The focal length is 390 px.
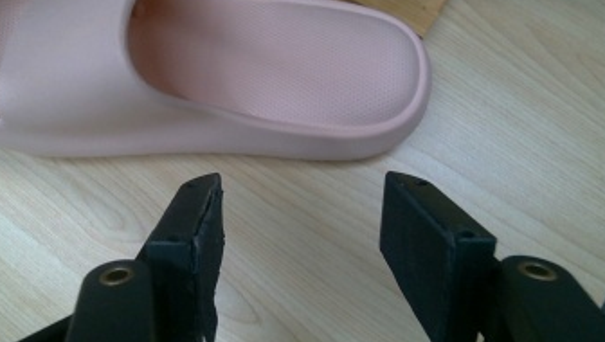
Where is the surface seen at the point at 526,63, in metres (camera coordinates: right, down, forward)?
(0.134, -0.065, 0.247)

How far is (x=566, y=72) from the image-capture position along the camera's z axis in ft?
0.809

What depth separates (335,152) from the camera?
0.211 meters

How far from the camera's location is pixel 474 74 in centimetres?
24.3

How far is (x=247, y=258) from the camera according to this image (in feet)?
0.688

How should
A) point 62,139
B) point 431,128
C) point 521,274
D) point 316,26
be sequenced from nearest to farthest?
point 521,274, point 62,139, point 316,26, point 431,128

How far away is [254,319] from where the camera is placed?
0.203 meters

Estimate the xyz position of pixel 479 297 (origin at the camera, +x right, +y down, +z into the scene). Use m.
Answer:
(0.033, 0.024, 0.075)

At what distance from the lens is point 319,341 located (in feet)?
0.664

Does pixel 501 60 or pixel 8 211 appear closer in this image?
pixel 8 211

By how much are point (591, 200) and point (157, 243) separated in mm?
245

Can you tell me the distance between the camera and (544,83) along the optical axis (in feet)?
0.801

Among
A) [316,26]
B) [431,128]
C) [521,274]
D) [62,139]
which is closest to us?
[521,274]

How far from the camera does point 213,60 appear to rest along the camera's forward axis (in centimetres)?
20.9

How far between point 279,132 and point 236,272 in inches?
3.09

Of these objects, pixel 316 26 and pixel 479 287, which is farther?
pixel 316 26

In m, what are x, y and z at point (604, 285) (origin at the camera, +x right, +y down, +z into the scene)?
(0.159, 0.061, 0.219)

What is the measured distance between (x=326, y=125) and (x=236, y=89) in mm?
51

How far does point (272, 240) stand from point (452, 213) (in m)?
0.142

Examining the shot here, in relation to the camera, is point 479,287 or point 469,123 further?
point 469,123

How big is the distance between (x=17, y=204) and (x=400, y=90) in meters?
0.220

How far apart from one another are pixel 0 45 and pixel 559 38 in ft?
1.067

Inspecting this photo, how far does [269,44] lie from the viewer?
211mm
